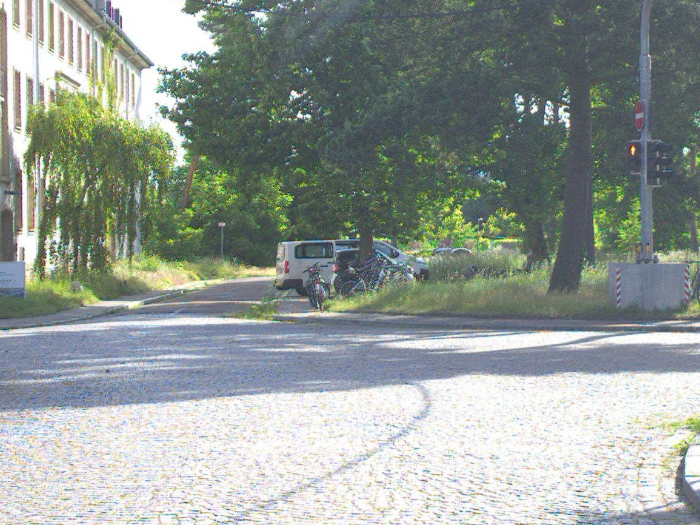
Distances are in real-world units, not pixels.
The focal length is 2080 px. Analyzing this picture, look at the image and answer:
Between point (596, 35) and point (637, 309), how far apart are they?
33.9 feet

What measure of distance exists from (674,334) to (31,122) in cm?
4049

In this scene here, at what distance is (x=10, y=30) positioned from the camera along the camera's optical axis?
66571 mm

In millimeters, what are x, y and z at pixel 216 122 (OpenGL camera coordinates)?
(-3903, 4066, -60734)

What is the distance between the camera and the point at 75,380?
24.4 m

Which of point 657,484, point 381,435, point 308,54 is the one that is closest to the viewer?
point 657,484

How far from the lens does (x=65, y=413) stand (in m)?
19.6

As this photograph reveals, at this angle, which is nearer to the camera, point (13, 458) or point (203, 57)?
point (13, 458)

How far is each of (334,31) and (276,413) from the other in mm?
40963

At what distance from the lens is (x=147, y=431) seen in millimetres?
17452

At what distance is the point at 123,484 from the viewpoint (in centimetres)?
1343

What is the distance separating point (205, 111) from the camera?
59.8 meters

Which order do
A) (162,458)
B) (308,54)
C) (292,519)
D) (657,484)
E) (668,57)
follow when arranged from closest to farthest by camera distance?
1. (292,519)
2. (657,484)
3. (162,458)
4. (668,57)
5. (308,54)

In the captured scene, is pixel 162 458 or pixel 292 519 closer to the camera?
pixel 292 519

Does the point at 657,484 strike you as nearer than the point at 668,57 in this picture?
Yes

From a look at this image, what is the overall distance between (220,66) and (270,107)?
8.50 feet

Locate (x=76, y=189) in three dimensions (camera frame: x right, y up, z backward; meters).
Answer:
(-9.35, 2.48, -71.31)

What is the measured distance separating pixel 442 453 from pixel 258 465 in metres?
1.45

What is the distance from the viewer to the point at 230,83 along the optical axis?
60784mm

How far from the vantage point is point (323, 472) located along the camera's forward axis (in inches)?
554

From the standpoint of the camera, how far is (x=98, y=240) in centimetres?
7256

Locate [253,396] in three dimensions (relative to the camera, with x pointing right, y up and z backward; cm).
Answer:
(-96, -132, -2070)

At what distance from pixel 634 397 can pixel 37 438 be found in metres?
6.76
